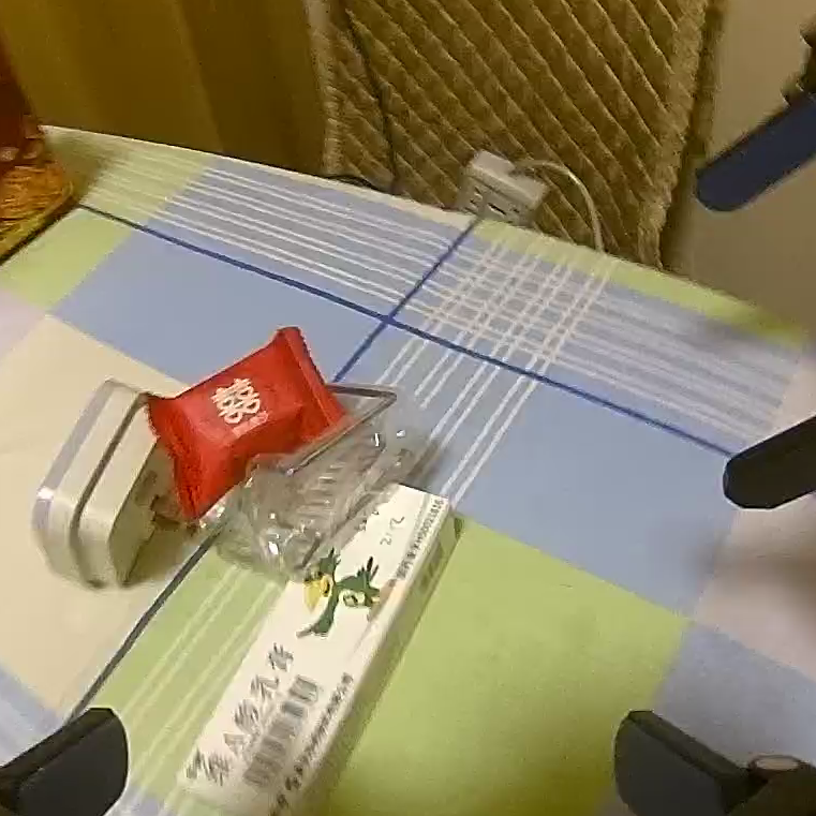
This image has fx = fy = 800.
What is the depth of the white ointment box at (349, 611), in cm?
26.4
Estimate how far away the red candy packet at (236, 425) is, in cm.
27.4
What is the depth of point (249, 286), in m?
0.387
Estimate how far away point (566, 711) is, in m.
0.253
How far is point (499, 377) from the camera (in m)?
0.334
